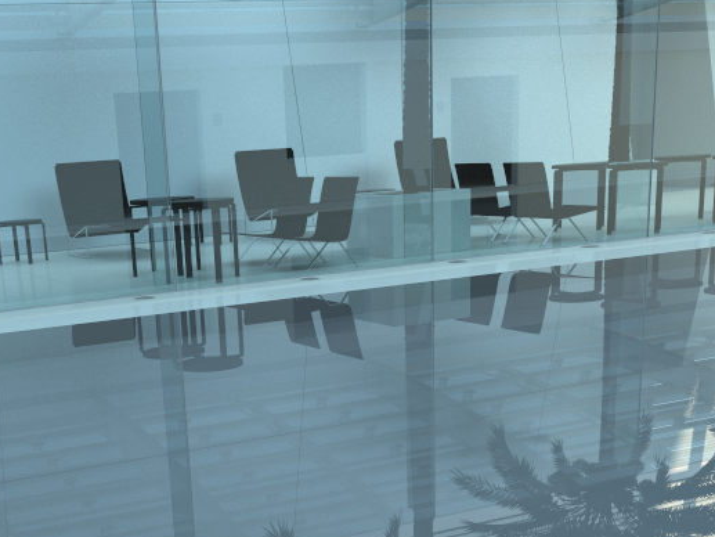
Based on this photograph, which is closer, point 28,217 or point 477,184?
point 28,217

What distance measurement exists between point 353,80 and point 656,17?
3715 millimetres

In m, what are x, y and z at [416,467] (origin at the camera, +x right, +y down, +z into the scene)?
(0.26, 0.82, 5.06)

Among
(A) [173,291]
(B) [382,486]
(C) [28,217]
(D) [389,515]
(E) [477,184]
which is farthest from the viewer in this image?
(E) [477,184]

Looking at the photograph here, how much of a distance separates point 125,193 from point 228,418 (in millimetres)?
5323

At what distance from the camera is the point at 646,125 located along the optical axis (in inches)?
553

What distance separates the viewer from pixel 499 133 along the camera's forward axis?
13086 millimetres

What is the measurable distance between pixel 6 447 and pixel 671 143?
33.5 ft

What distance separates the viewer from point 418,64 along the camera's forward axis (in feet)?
41.1

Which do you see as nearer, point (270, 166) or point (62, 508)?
point (62, 508)

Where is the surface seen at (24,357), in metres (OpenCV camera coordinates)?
(-2.31, 0.58, 8.30)

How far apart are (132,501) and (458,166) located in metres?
8.60

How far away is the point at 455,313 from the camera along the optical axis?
9448 mm

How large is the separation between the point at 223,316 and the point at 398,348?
2.33 meters

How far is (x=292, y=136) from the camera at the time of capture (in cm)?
1188

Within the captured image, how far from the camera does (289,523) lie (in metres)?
4.33

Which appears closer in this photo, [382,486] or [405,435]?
[382,486]

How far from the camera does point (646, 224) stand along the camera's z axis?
14200 mm

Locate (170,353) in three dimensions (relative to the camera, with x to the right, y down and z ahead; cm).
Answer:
(-126, 55, 820)

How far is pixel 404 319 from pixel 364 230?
125 inches

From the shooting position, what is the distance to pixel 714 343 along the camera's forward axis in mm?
7672

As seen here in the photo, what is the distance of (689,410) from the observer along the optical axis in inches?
233

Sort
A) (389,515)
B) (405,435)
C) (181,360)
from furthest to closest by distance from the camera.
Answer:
(181,360) > (405,435) > (389,515)
